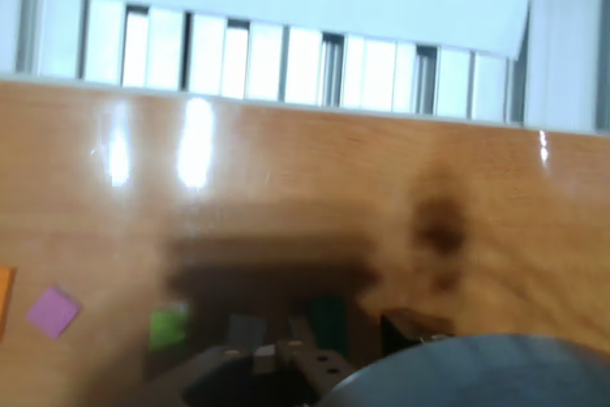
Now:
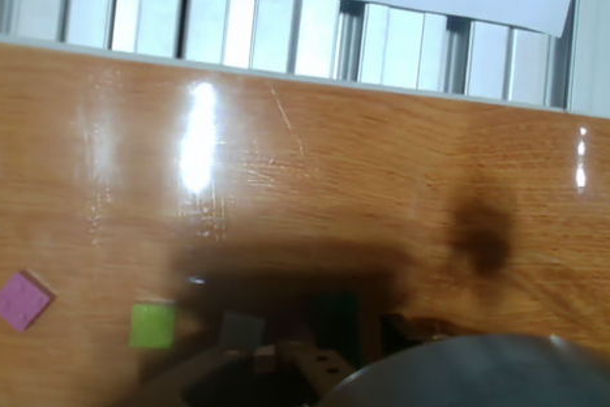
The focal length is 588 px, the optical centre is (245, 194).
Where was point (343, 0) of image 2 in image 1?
[325, 34]
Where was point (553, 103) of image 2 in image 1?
[512, 120]
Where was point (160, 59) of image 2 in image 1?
[167, 92]
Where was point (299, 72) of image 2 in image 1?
[288, 100]
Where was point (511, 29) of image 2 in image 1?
[473, 54]
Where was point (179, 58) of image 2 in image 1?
[183, 90]
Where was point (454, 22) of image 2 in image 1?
[423, 49]
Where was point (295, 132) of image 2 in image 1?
[287, 154]
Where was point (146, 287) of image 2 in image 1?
[160, 297]
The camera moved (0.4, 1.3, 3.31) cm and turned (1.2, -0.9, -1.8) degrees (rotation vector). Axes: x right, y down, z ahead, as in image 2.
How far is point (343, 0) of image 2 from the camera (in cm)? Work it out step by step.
Same point in image 1: (325, 34)
Lens distortion: small
Corrected for the turn = (325, 34) rotated by (-1.2, 0.9, 1.8) degrees = (339, 50)
Parallax in y = 50 − 0 = 50 px
Pixels from centre = 50 − 194 = -144 px
Depth = (focal length × move down − pixels from centre × move ahead) ÷ parallax = (588 × 1.3 − (-144) × 3.31) ÷ 50 = (764.4 − (-476.64)) ÷ 50 = 1241.04 ÷ 50 = 24.8 cm
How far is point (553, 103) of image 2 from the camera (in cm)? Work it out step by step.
Same point in image 1: (512, 120)
Lens distortion: small
Corrected for the turn = (512, 120) rotated by (-1.2, 0.9, 1.8) degrees = (525, 141)
Parallax in y = 141 − 103 = 38 px
Pixels from centre = 141 − 194 = -53 px
Depth = (focal length × move down − pixels from centre × move ahead) ÷ parallax = (588 × 1.3 − (-53) × 3.31) ÷ 38 = (764.4 − (-175.43)) ÷ 38 = 939.83 ÷ 38 = 24.7 cm
